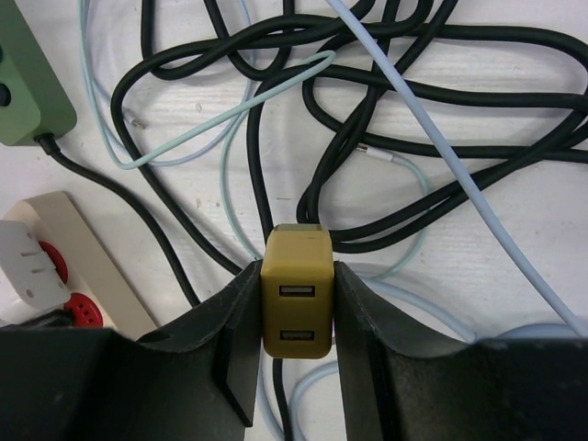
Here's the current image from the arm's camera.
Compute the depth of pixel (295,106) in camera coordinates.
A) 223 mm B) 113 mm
A) 223 mm
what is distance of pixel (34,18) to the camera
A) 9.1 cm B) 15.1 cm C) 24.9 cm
C) 24.9 cm
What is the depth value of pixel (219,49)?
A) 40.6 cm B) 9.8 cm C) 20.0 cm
C) 20.0 cm
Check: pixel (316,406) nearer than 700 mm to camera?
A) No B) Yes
B) Yes
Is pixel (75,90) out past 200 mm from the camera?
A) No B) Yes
B) Yes
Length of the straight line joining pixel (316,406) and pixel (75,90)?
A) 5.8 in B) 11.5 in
B) 11.5 in
